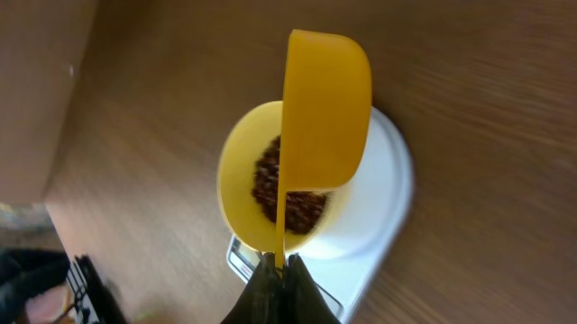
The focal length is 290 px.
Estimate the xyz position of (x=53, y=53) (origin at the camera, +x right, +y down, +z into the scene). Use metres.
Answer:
(-0.577, -0.269, 0.720)

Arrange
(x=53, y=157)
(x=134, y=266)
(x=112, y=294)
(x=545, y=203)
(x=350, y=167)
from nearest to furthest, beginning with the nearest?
(x=350, y=167)
(x=545, y=203)
(x=134, y=266)
(x=112, y=294)
(x=53, y=157)

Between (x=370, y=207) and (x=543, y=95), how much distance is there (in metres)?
0.140

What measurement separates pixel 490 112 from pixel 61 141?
0.955 meters

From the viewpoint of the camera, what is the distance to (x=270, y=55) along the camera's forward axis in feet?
1.177

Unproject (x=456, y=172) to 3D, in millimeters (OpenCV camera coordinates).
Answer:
(132, 8, 225)

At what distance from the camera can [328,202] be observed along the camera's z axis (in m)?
0.232

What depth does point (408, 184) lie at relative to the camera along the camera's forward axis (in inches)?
8.90

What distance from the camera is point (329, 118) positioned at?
96 mm

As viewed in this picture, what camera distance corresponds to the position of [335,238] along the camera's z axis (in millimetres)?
236

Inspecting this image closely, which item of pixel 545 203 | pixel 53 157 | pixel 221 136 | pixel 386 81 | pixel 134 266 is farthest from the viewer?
pixel 53 157

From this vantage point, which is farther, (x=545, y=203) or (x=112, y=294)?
(x=112, y=294)

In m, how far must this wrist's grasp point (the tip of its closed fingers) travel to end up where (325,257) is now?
0.161

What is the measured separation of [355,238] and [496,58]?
17.4cm

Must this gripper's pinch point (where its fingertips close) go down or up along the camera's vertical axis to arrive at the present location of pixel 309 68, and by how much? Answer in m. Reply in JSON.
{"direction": "up", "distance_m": 0.065}

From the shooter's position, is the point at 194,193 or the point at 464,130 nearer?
the point at 464,130

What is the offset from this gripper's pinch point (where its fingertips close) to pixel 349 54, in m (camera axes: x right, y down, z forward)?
(0.022, -0.071, 0.005)

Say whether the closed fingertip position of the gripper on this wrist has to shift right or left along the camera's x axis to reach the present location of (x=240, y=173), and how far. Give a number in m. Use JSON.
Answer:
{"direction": "left", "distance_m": 0.041}

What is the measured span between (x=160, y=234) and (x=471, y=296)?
0.410 m

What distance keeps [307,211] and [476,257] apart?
0.128 meters

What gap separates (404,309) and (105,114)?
67.4 centimetres

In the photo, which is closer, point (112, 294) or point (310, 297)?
point (310, 297)

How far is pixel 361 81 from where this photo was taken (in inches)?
3.82

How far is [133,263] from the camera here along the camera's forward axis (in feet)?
1.623

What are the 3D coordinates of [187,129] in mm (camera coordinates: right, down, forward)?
(-150, -49, 444)

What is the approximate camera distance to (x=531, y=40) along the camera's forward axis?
0.207m

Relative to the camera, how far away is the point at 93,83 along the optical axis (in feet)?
2.291
